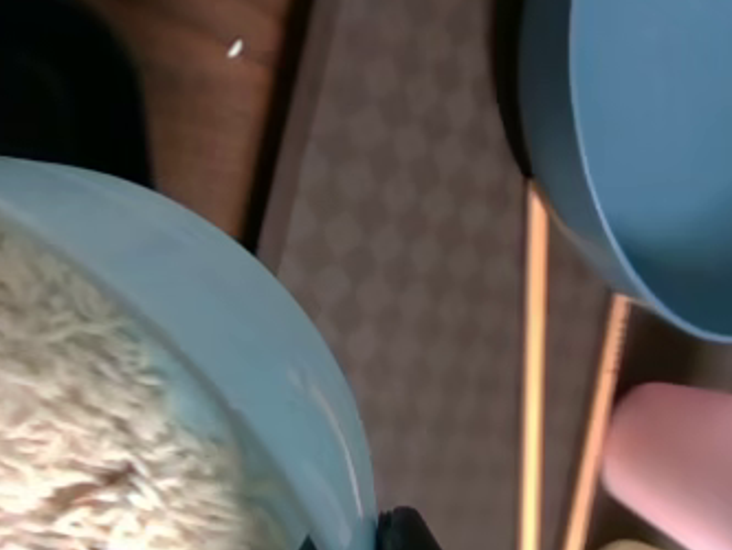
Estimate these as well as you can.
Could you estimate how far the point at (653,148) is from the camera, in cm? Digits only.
31
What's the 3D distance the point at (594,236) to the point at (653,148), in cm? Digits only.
10
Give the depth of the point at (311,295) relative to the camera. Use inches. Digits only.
9
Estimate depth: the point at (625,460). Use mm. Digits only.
303
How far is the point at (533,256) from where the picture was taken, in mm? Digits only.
282
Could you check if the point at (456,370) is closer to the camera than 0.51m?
yes
